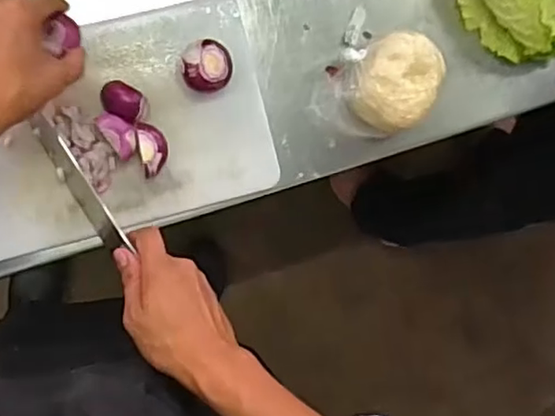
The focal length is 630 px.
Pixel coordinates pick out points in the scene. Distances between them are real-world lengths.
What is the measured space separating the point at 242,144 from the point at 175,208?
3.66 inches

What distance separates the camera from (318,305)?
58.79 inches

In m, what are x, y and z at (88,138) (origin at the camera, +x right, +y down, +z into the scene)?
(-0.178, -0.066, 0.570)

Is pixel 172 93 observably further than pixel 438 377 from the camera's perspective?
No

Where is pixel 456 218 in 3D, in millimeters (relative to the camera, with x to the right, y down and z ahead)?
(397, 21, 1518)

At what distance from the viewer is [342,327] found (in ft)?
4.94

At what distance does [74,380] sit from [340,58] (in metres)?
0.39

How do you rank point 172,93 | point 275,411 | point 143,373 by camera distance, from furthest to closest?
point 172,93
point 143,373
point 275,411

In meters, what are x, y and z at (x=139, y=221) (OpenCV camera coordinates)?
(-0.133, 0.013, 0.590)

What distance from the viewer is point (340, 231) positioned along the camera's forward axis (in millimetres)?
1486

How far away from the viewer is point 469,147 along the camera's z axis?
1.46 m

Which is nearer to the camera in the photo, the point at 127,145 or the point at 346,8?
the point at 127,145

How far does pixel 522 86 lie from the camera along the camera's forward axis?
0.73 metres

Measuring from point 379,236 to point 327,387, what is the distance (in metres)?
0.37

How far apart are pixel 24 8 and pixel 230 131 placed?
0.24m

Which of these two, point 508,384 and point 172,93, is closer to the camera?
point 172,93

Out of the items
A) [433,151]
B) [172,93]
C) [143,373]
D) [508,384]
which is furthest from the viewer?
[508,384]

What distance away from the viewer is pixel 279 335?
1471mm

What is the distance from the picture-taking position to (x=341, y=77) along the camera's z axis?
0.63 meters

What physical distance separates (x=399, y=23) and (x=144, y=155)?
30.4 cm

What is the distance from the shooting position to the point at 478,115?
0.72 metres

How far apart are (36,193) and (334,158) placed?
30.2 cm

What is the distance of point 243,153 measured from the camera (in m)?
0.62
